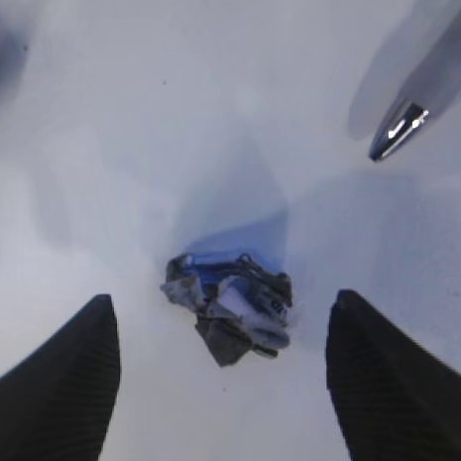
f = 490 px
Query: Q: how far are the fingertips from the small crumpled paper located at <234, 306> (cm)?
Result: around 0.4 cm
